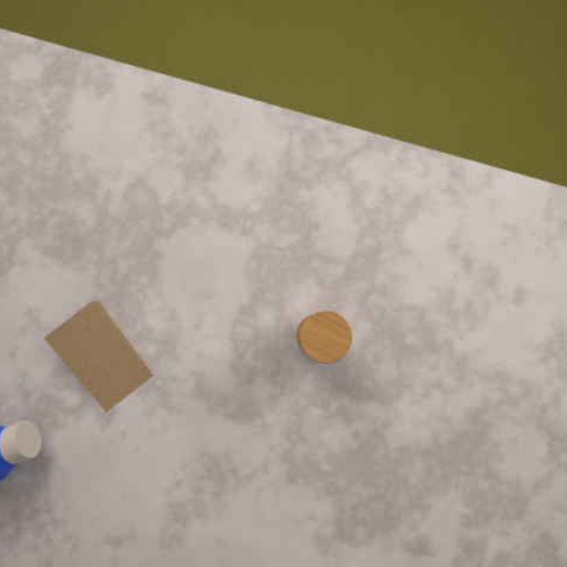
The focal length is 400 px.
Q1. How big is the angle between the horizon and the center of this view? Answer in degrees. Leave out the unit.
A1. 83

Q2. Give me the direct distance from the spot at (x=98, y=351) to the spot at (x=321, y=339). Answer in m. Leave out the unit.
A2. 0.20

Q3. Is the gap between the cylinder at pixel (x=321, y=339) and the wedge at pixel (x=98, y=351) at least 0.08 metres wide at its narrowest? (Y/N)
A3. Y

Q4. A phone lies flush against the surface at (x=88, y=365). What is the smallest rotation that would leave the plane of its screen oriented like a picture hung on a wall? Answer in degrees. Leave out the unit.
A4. 81

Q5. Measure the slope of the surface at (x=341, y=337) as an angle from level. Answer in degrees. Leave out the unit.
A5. 0

